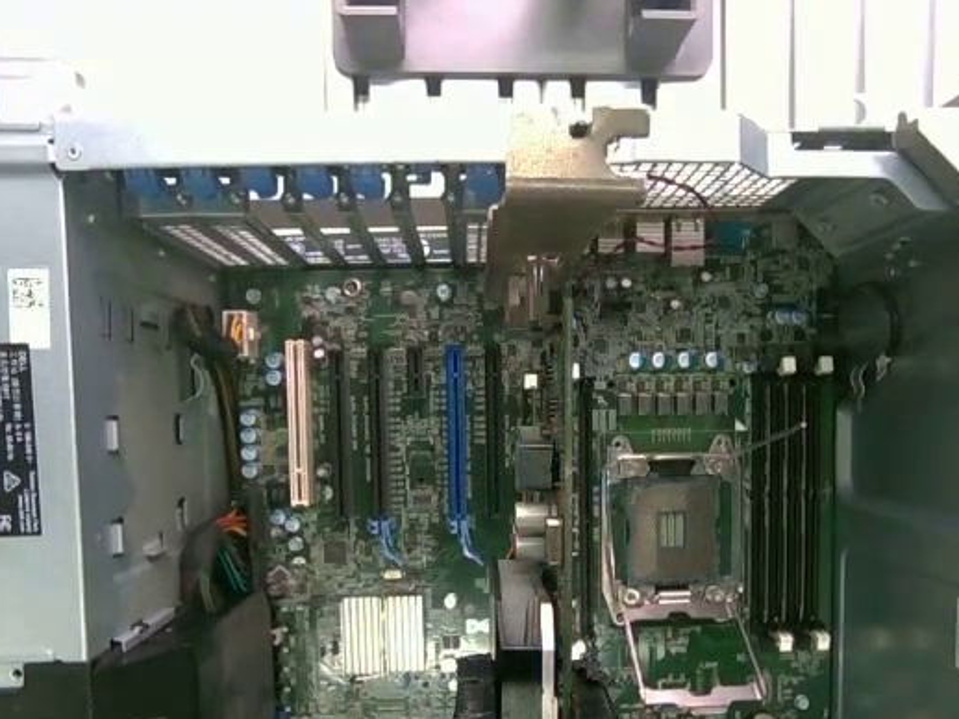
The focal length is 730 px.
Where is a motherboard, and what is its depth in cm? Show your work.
Position in the image: (417, 425)
Edges: (251, 541), (829, 480)
Span in the image = sqrt((829 - 251)^2 + (541 - 480)^2) = 581 px
Actual span: about 31.1 cm
Depth = focal length * actual span / span in the image = 730 * 31.1 / 581 = 39.1 cm
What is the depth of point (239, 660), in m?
0.327
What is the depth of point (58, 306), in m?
0.238
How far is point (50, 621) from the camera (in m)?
0.244
